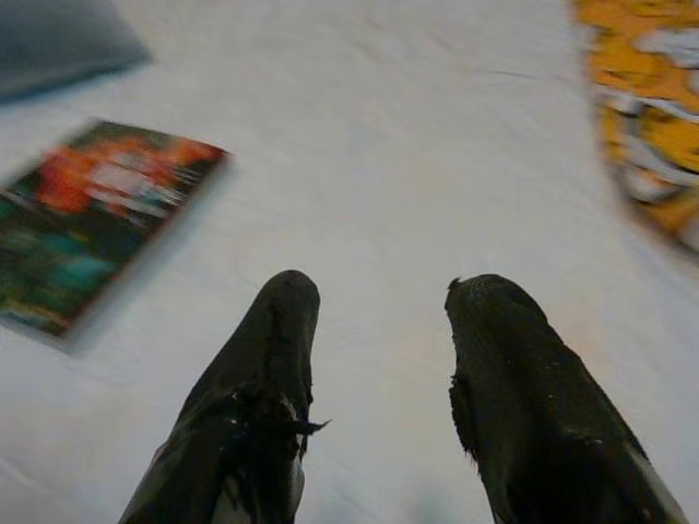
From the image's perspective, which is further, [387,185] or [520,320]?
[387,185]

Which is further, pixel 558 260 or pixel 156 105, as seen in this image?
pixel 156 105

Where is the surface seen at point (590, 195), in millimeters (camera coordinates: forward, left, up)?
(389, -210, 55)

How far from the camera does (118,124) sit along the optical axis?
1.363ft

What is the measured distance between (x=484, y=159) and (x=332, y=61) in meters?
0.252

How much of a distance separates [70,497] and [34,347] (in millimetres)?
95

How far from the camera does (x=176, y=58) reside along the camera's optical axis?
0.536 metres

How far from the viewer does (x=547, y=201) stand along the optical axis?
1.257 feet

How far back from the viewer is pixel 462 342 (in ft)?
0.292

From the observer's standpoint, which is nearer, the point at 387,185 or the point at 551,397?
the point at 551,397

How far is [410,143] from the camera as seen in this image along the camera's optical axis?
1.438 ft

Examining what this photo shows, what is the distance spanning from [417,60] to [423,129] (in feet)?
0.546

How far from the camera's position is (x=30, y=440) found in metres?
0.251

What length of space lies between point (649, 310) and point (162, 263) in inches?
13.70

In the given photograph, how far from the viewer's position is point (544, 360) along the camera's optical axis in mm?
67

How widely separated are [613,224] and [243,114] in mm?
364

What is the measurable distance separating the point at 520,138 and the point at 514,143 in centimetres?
1.4

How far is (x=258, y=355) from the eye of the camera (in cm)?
7.0

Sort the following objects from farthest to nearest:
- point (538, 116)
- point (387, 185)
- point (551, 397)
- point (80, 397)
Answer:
point (538, 116) → point (387, 185) → point (80, 397) → point (551, 397)

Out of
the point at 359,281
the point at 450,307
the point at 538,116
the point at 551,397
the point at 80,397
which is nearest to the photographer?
the point at 551,397

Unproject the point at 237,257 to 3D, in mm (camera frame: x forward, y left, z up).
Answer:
(334, 85, 1)

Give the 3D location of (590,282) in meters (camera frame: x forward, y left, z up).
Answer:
(0.323, -0.175, -0.017)

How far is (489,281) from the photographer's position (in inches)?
3.59
